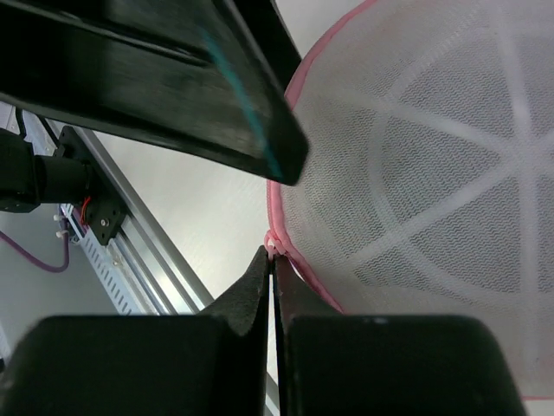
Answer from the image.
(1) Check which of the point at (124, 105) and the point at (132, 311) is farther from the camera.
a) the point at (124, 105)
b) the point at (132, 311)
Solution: b
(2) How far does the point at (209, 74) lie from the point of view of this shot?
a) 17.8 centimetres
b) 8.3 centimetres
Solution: b
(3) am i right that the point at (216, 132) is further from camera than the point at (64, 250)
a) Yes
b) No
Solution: b
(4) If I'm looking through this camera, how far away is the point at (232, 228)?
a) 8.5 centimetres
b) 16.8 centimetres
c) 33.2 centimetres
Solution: c
